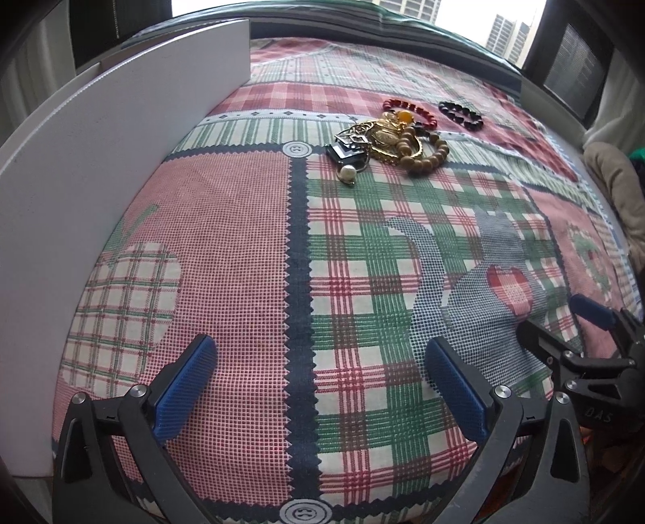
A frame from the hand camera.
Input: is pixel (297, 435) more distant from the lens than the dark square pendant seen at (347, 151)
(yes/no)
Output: No
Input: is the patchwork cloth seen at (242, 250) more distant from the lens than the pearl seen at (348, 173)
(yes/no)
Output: No
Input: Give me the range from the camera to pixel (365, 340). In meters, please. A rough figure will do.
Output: 0.11 meters
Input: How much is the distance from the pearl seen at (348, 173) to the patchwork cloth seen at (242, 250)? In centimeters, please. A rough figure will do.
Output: 9 centimeters
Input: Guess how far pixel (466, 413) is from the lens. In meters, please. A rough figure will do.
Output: 0.06 meters
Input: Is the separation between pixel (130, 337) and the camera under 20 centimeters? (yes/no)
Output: Yes
